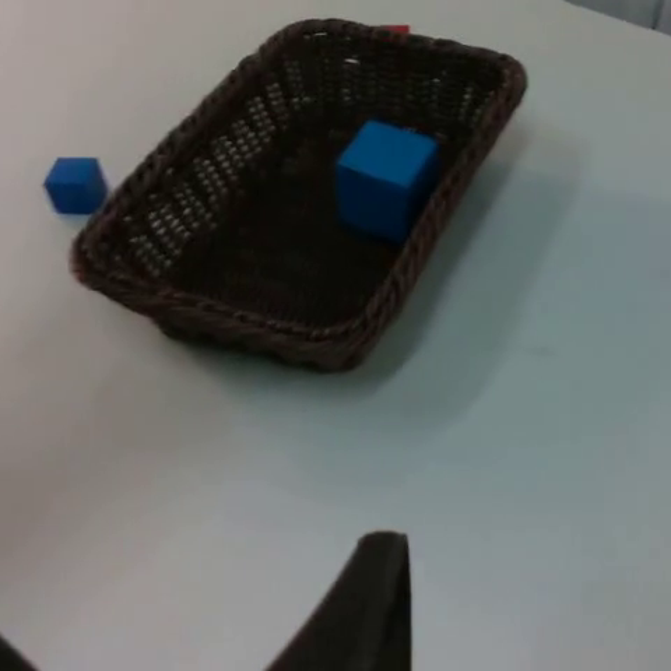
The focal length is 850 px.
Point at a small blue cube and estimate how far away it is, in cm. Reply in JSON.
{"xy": [386, 171], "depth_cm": 52.0}
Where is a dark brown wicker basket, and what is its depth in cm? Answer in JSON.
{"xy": [221, 241], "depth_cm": 55.8}
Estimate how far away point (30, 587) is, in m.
0.41
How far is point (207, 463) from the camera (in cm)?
45.9
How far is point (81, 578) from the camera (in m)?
0.42
